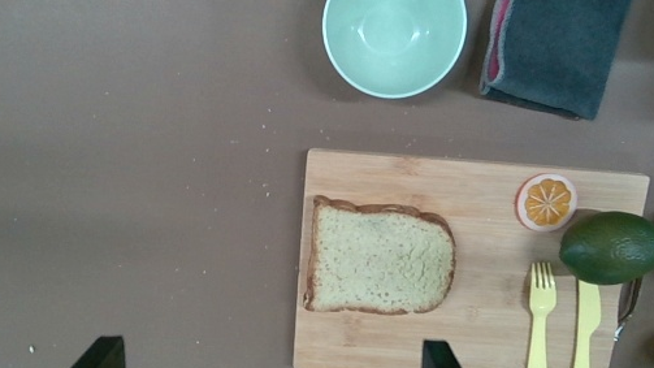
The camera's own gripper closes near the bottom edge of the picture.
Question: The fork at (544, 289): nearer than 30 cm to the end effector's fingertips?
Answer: Nope.

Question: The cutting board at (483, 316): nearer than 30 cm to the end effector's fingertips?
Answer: Nope.

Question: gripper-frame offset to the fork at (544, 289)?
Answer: 24.2 cm to the right, 9.6 cm down, 31.6 cm forward.

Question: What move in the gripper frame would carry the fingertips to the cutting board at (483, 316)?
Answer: 18.9 cm to the right, 13.1 cm down, 33.3 cm forward.

